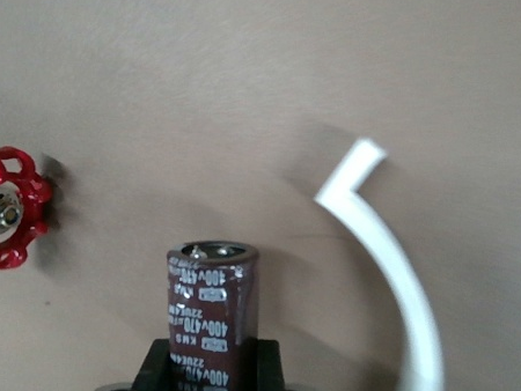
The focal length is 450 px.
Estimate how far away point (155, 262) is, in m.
0.188
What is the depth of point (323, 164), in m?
0.169
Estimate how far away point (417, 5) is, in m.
0.155
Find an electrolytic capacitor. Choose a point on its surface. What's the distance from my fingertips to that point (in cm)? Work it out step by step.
Where the fingertips would meet: at (214, 381), depth ≈ 16.4 cm
Electrolytic capacitor: at (213, 310), depth ≈ 13.5 cm
Ahead = object depth − fingertip depth = 13.5 − 16.4 = -2.9 cm
Right of the fingertips ≈ 0.2 cm
Down from the fingertips ≈ -3.3 cm
Distance = √(ahead² + right² + down²) = √((-2.9)² + 0.2² + (-3.3)²) = 4.4 cm
